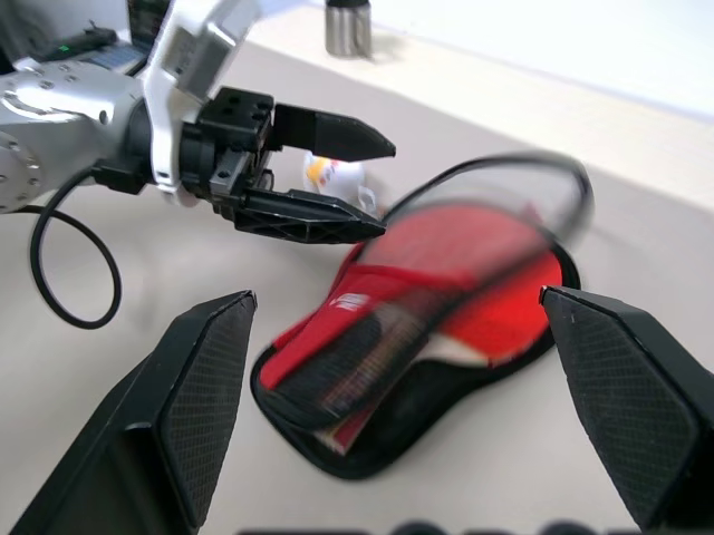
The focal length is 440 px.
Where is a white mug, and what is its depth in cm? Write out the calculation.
Position in the image: (329, 172)
Endpoints: (303, 164), (374, 192)
Size in pixels = √((374 − 303)² + (192 − 164)²) = 76 px
Actual size ≈ 7.1 cm
Distance from the camera = focal length × actual size ÷ size in pixels = 440 × 7.1 ÷ 76 = 41.1 cm
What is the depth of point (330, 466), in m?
0.255
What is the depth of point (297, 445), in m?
0.266
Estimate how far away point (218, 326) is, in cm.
8.1
